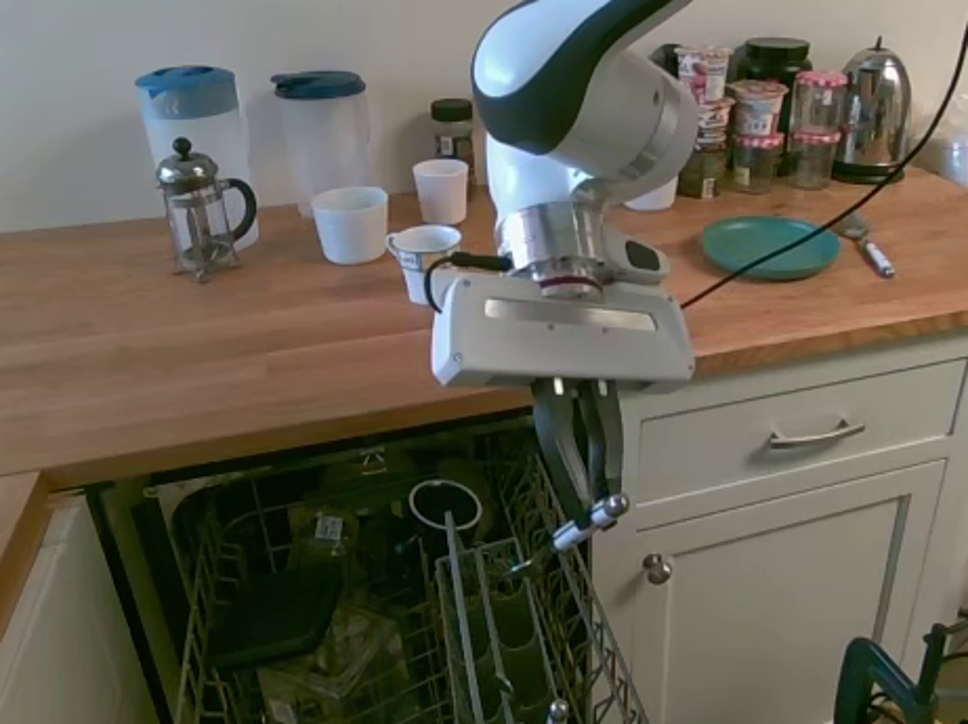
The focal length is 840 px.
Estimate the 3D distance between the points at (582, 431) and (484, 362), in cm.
8.4
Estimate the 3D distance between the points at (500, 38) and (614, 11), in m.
0.081
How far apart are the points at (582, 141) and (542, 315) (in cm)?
12.8
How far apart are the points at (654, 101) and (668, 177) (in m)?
0.066
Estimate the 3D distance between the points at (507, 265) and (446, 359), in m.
0.095
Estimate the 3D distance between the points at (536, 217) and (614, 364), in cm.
12.1
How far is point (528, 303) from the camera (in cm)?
59.5
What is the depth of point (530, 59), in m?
0.522
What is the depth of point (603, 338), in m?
0.608
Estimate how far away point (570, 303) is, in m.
0.612
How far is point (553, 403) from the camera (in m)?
0.576
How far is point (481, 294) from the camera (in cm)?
57.8
